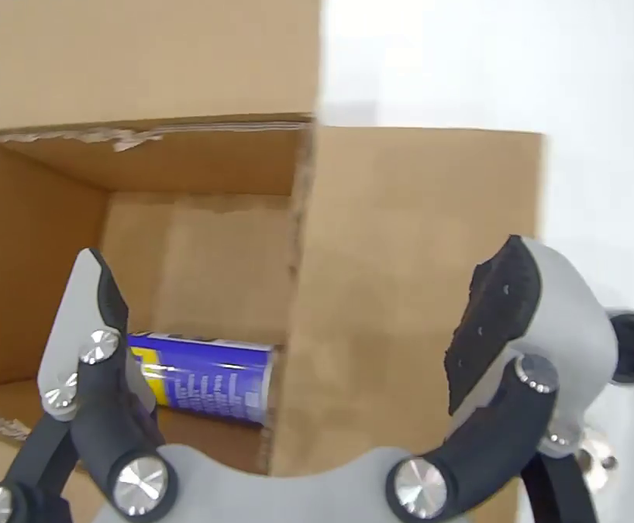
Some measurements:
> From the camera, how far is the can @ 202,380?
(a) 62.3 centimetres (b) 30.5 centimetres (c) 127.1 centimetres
(b) 30.5 centimetres
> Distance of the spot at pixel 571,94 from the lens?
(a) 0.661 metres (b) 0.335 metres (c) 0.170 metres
(b) 0.335 metres
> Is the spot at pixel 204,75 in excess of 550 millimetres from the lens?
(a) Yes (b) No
(b) No
